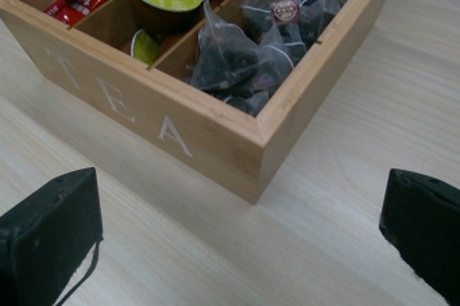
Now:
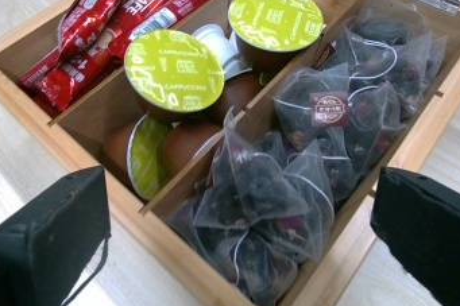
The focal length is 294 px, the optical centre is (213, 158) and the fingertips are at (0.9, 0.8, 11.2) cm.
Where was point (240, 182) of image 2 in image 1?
[221, 42]
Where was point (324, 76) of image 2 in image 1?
out of view
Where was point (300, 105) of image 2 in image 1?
[262, 9]
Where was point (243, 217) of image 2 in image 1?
[226, 79]
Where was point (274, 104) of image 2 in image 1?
[242, 11]
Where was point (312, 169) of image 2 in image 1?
[275, 41]
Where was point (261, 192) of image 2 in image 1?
[237, 48]
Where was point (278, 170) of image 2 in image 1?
[249, 40]
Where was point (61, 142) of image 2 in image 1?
[79, 38]
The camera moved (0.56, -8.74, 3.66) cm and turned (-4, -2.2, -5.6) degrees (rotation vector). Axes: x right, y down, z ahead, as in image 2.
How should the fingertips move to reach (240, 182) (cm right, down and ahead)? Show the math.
Match in image 1: (221, 42)
Lens distortion: small
Corrected for the turn = (221, 42) rotated by (4, 2.2, 5.6) degrees = (245, 19)
Parallax in y = 19 − 182 = -163 px
Pixels from centre = 19 − 158 = -139 px
Depth = (focal length × move down − pixels from centre × move ahead) ÷ parallax = (294 × (-8.74) − (-139) × 3.66) ÷ (-163) = (-2569.56 − (-508.74)) ÷ (-163) = -2060.82 ÷ (-163) = 12.6 cm
Right of the camera = (x − centre x) × depth ÷ focal length = (240 − 213) × 12.6 ÷ 294 = 1.2 cm
Down from the camera = (y − centre y) × depth ÷ focal length = (182 − 158) × 12.6 ÷ 294 = 1.0 cm
From the fingertips = (right, down, depth) − fingertips = (1.2, 1.0, 12.6) − (0.9, 0.8, 11.2) = (0.3, 0.2, 1.4) cm
Between the fingers? maybe
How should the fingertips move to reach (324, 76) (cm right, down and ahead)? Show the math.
Match in image 1: out of view, so can't triangulate
Depth ≈ 16.7 cm
Right of the camera = (x − centre x) × depth ÷ focal length = (324 − 213) × 16.7 ÷ 294 = 6.3 cm
Down from the camera = (y − centre y) × depth ÷ focal length = (76 − 158) × 16.7 ÷ 294 = -4.7 cm
From the fingertips = (right, down, depth) − fingertips = (6.3, -4.7, 16.7) − (0.9, 0.8, 11.2) = (5.4, -5.5, 5.5) cm
Between the fingers? no
